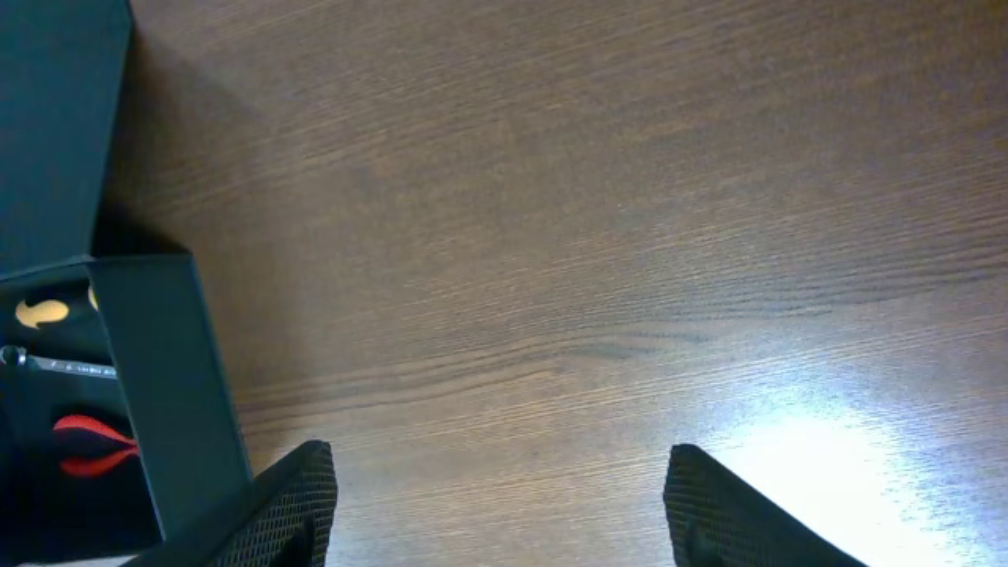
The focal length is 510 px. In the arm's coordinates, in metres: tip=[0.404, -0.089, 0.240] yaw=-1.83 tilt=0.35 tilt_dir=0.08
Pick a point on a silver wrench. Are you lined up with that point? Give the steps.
Silver wrench: pixel (92, 370)
Where the gripper would land: (546, 296)
Offset right in the image ≈ -0.340 m
Offset up in the image ≈ -0.062 m
Image right, in the arm's axes = (cos(yaw), sin(yaw)) = (cos(-1.83), sin(-1.83)) = (-0.256, -0.967)
Image up, in the arm's axes = (-sin(yaw), cos(yaw)) = (0.967, -0.256)
Move = offset right × image right + offset up × image up = -0.340 × (-0.256, -0.967) + (-0.062) × (0.967, -0.256) = (0.027, 0.345) m
Goal = tip + move = (0.404, -0.089) + (0.027, 0.345) = (0.431, 0.256) m
Distance to move = √(0.027² + 0.345²) = 0.346 m
Lined up (within 0.02 m)? 0.346 ≥ 0.02, so no
